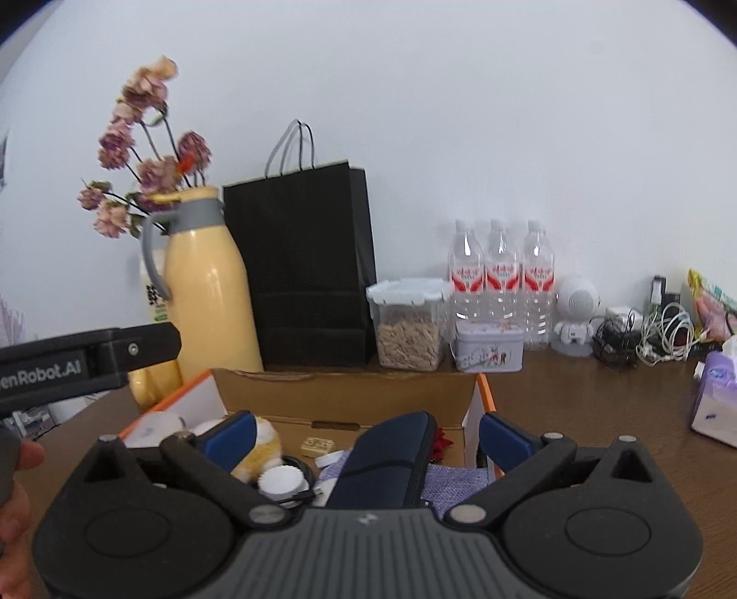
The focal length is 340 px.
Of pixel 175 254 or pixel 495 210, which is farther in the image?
pixel 495 210

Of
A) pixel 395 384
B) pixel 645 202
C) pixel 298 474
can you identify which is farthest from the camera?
pixel 645 202

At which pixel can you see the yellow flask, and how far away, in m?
(206, 286), 0.443 m

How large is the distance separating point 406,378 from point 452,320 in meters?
0.221

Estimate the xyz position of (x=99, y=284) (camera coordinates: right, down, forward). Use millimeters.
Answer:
(-845, -151, 820)

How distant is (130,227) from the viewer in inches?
20.25

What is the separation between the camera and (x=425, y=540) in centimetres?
4.9

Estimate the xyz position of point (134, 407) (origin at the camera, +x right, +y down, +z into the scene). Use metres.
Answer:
(-0.383, 0.121, 0.454)

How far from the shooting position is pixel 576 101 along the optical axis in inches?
17.30

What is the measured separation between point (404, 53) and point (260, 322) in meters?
0.579

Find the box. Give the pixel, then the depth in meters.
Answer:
(345, 392), 0.379 meters

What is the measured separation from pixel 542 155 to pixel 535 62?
7.77 inches

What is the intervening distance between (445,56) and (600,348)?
1.989ft

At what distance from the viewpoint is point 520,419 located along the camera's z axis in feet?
1.227

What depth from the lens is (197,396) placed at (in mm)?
375

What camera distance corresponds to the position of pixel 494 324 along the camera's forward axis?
0.523m

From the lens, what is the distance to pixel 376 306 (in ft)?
1.705

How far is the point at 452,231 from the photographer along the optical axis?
579 mm

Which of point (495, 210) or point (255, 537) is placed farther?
point (495, 210)

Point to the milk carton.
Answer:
(156, 294)
